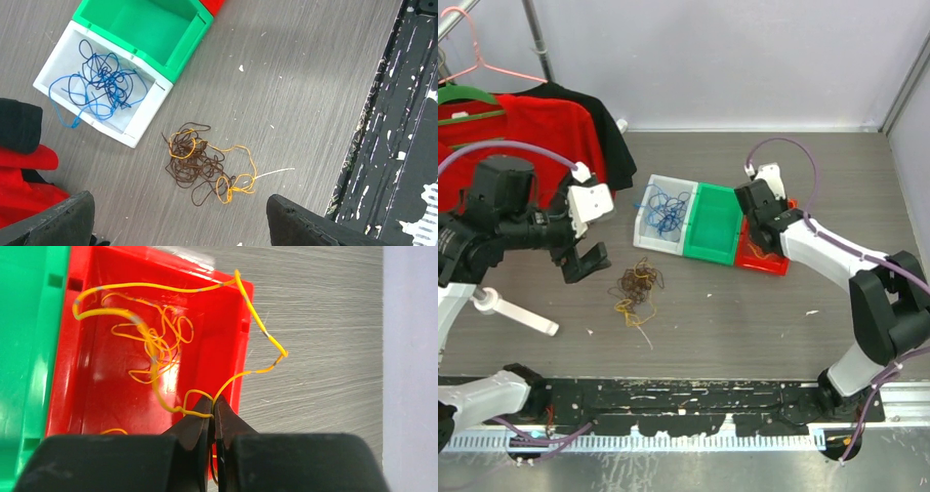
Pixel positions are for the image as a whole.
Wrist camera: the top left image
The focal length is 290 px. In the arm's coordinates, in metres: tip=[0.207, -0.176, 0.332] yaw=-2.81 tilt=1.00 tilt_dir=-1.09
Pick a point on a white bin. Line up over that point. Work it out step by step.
White bin: pixel (98, 83)
Where the gripper would land: (228, 195)
Offset right in the picture ≈ -0.205 m
Offset up in the picture ≈ 0.183 m
Picture right, in the arm's axes = (cos(yaw), sin(yaw)) = (cos(-2.81), sin(-2.81)) = (-0.946, -0.326)
Picture up, in the arm's axes = (-sin(yaw), cos(yaw)) = (0.326, -0.946)
Move = offset right * picture right + offset up * picture up = -0.205 * (-0.946, -0.326) + 0.183 * (0.326, -0.946) = (0.254, -0.106) m
New position = tip + move = (0.207, -0.176) + (0.254, -0.106) = (0.461, -0.282) m
Length of the move = sqrt(0.254^2 + (-0.106)^2) = 0.275 m
Lined up before the move (within 0.02 m)? 0.275 >= 0.02, so no
